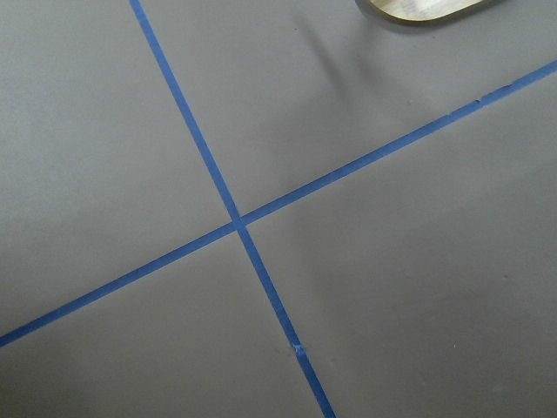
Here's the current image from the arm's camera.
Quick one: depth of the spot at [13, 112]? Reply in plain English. Approximately 42.8 cm.
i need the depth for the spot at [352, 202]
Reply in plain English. Around 39.5 cm.
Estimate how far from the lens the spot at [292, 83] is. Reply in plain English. That's 41.0 cm.
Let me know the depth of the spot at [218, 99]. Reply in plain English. Somewhere near 41.4 cm.
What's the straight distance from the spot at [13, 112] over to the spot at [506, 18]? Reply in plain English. Around 51.6 cm.
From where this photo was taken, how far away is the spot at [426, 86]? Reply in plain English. 40.0 cm or so.
